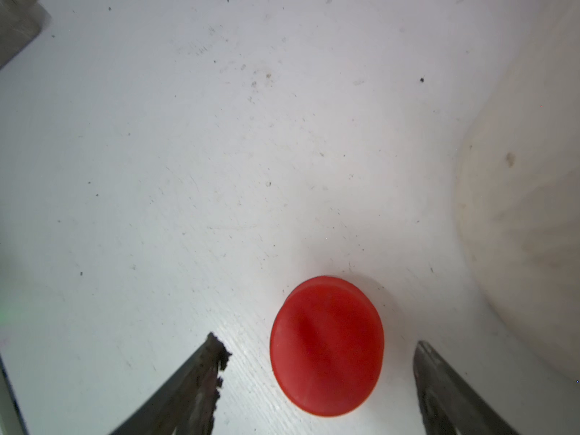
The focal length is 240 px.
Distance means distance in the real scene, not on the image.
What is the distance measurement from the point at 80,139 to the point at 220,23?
6.67 inches

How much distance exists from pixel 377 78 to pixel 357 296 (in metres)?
0.166

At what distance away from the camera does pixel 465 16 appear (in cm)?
19.1

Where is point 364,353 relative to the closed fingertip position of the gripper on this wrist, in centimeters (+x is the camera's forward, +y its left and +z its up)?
(3.4, -3.0, -1.9)

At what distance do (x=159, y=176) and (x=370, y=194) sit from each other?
0.581 feet

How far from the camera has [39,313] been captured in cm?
21.7

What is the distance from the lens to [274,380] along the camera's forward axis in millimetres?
164

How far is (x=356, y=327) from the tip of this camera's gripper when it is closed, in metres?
0.047

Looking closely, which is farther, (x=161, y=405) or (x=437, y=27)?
(x=437, y=27)

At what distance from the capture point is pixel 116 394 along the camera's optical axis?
0.187 m

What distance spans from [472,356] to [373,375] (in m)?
0.069

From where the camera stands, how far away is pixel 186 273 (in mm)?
195

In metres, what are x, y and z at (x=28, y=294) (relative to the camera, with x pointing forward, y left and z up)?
(0.223, 0.211, -0.059)

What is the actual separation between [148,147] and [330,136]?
6.39 inches

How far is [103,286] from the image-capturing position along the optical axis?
209 mm

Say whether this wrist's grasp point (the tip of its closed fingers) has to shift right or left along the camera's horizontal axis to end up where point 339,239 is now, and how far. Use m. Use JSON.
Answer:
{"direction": "right", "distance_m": 0.026}

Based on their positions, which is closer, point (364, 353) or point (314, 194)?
point (364, 353)

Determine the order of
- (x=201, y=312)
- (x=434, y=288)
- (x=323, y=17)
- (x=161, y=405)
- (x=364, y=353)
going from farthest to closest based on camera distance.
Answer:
(x=323, y=17)
(x=201, y=312)
(x=434, y=288)
(x=364, y=353)
(x=161, y=405)

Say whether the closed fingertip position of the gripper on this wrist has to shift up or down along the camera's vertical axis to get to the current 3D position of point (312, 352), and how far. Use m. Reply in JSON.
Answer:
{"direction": "down", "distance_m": 0.019}

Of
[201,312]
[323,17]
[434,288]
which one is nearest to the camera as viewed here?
[434,288]

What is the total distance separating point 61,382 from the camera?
0.199m

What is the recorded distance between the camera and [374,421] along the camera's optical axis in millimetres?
146

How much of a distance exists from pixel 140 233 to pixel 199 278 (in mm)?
65

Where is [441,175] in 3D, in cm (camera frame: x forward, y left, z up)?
(16.7, -11.1, 2.8)

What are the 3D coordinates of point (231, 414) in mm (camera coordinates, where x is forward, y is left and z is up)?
(166, 37, -121)

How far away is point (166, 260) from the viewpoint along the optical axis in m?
0.201
